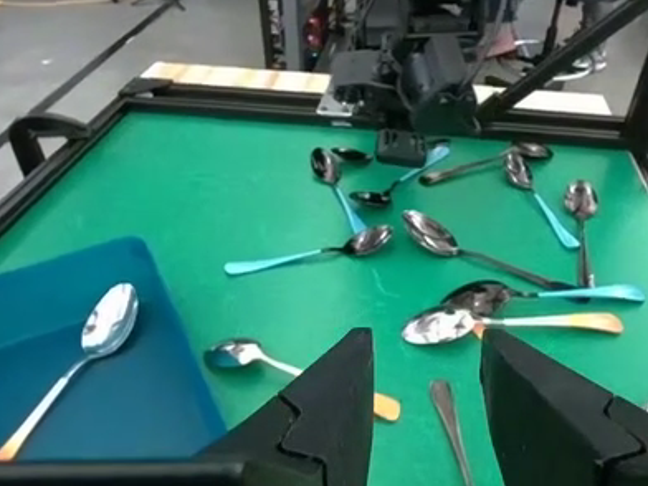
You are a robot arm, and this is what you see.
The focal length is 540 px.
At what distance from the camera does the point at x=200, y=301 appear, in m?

0.509

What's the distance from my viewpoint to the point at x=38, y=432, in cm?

40.3

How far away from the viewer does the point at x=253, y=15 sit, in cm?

352.5

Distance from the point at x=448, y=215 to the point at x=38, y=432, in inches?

17.0

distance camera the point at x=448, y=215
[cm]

59.8

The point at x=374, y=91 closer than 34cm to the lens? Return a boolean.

False

